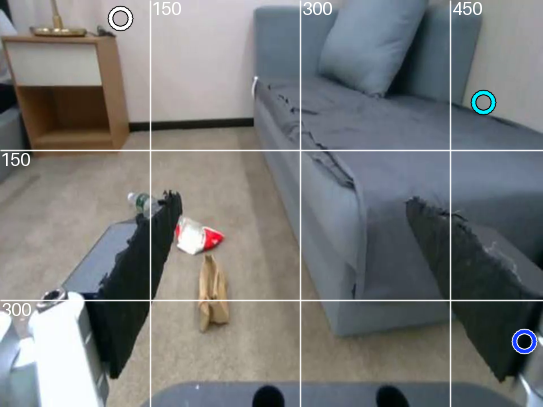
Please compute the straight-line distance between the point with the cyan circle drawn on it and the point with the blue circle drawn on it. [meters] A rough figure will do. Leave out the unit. 1.3
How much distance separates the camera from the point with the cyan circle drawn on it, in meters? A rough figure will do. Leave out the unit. 1.1
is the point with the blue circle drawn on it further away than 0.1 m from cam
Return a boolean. false
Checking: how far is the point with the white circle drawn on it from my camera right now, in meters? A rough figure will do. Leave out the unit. 1.6
